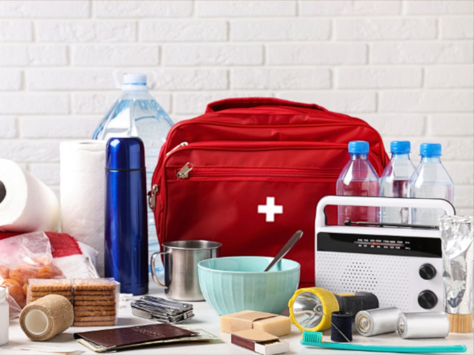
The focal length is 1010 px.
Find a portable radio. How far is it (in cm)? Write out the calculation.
Pixel: (382, 255)
Endpoints: (314, 233), (440, 274)
Size in pixels = √((440 - 314)² + (274 - 233)²) = 133 px
Real size ≈ 17.4 cm
Depth = focal length · real size / size in pixels = 1010 · 17.4 / 133 = 132.1 cm
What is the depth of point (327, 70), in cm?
230.2
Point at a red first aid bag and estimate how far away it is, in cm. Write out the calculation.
Pixel: (254, 176)
Endpoints: (150, 206), (380, 137)
Size in pixels = √((380 - 150)² + (206 - 137)²) = 240 px
Real size ≈ 35.9 cm
Depth = focal length · real size / size in pixels = 1010 · 35.9 / 240 = 151.1 cm
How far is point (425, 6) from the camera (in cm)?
228.3
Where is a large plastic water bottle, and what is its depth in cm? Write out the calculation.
Pixel: (140, 126)
Endpoints: (128, 74), (160, 270)
Size in pixels = √((160 - 128)² + (270 - 74)²) = 199 px
Real size ≈ 36.8 cm
Depth = focal length · real size / size in pixels = 1010 · 36.8 / 199 = 186.8 cm
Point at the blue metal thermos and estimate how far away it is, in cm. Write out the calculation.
Pixel: (126, 215)
Endpoints: (124, 138), (129, 292)
Size in pixels = √((129 - 124)² + (292 - 138)²) = 154 px
Real size ≈ 22.3 cm
Depth = focal length · real size / size in pixels = 1010 · 22.3 / 154 = 146.3 cm
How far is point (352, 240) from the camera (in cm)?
134.1
